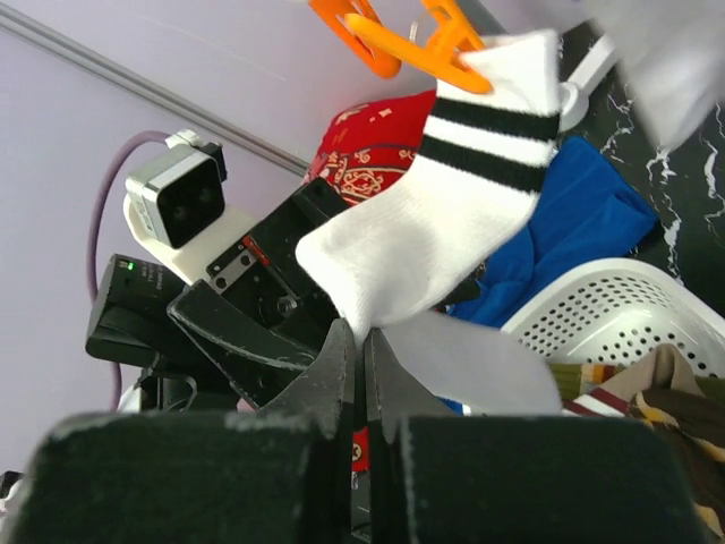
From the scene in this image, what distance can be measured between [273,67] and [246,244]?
0.66 m

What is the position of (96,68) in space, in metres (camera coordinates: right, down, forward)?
(-0.509, -0.392, 0.827)

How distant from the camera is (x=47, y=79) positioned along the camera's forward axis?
0.79 metres

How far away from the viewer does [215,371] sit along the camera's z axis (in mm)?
324

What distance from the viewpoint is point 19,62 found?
2.529 ft

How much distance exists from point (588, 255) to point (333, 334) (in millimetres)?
444

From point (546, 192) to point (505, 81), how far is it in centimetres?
44.8

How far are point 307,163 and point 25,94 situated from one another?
1.833 ft

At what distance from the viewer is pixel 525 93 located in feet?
0.51

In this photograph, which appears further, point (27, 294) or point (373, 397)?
point (27, 294)

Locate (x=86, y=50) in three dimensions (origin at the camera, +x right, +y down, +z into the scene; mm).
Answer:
(-519, -419, 812)

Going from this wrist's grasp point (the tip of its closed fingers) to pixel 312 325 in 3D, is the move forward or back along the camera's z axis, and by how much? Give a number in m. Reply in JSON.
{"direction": "forward", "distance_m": 0.089}

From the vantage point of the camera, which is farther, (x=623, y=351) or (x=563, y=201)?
(x=563, y=201)

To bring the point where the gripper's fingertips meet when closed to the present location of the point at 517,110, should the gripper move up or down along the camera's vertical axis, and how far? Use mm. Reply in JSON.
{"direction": "up", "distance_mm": 79}

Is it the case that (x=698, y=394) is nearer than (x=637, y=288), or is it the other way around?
(x=698, y=394)

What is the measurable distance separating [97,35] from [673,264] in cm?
94.5

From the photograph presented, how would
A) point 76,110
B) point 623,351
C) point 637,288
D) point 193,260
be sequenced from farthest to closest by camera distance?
1. point 76,110
2. point 623,351
3. point 637,288
4. point 193,260

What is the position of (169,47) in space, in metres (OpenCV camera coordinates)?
(-0.349, -0.405, 0.775)

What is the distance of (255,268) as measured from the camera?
0.24 m

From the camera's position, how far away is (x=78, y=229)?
31.39 inches

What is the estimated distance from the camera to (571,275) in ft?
1.38

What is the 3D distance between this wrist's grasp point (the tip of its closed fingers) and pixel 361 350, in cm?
3.2

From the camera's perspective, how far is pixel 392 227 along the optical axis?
0.566ft

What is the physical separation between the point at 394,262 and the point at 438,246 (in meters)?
0.02

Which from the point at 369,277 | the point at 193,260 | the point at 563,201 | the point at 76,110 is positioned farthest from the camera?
the point at 76,110

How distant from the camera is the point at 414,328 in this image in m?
0.17

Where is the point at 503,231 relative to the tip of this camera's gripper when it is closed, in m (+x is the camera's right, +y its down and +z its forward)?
(0.054, -0.036, 0.020)
